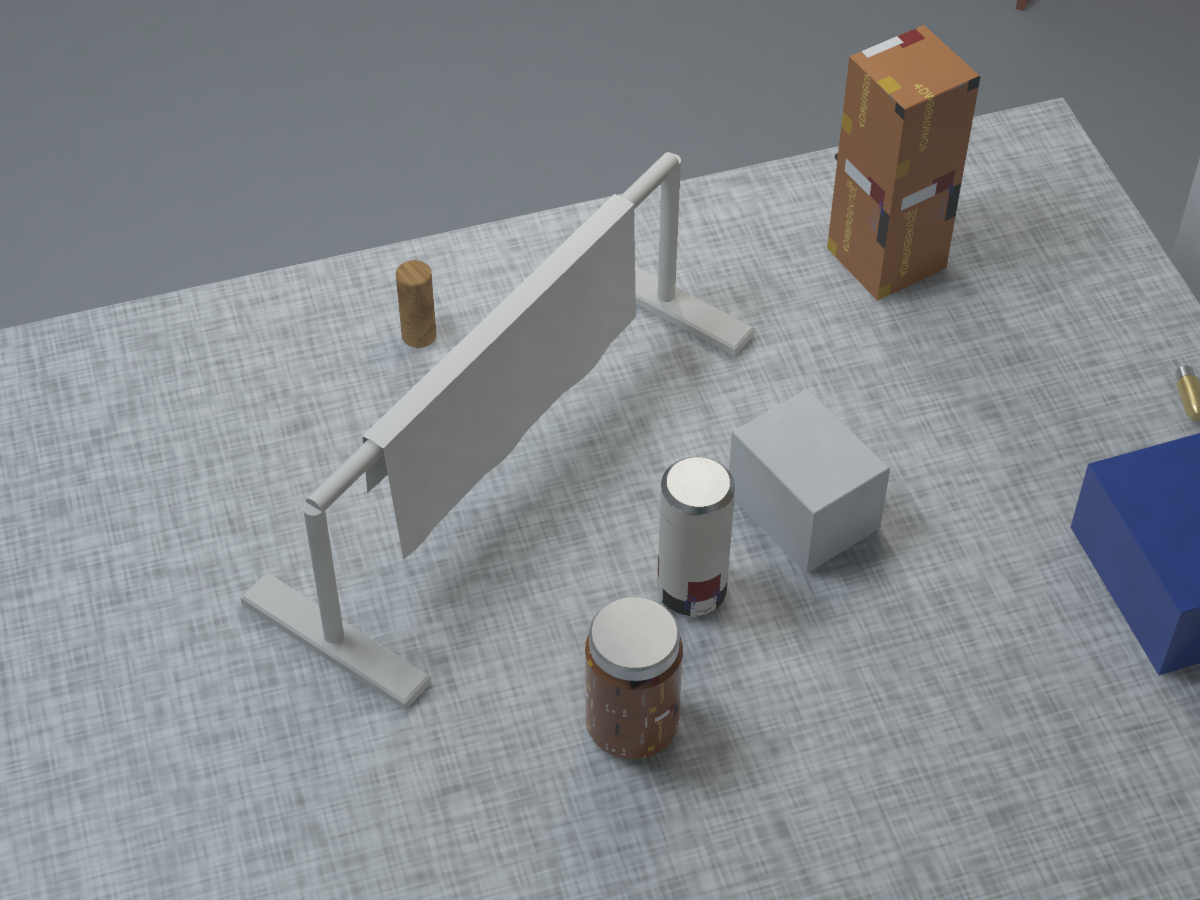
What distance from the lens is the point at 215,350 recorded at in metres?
1.837

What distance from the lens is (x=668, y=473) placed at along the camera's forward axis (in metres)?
1.583

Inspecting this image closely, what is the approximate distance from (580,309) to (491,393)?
11.0cm

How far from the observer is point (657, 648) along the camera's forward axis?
4.952ft

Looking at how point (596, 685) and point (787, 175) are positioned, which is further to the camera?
point (787, 175)

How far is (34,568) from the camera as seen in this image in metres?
1.694

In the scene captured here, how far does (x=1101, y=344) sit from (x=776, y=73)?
4.916ft

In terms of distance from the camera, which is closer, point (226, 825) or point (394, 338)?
point (226, 825)

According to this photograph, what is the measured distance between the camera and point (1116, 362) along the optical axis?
1831mm

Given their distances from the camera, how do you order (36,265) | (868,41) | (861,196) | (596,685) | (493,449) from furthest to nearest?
(868,41), (36,265), (861,196), (493,449), (596,685)

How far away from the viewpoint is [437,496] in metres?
1.641

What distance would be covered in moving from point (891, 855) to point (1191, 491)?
36.0 cm

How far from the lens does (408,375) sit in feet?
5.970

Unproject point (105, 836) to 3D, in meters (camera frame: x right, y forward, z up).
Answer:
(-0.346, 1.547, -0.271)

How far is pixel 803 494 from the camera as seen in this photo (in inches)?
64.78

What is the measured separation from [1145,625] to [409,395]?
0.568 meters

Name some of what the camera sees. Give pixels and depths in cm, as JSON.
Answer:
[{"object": "box", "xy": [807, 480], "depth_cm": 165.4}, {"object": "jar", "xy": [633, 677], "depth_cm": 150.5}]

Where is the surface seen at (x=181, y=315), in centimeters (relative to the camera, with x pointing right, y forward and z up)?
(-35.2, 186.1, 11.3)
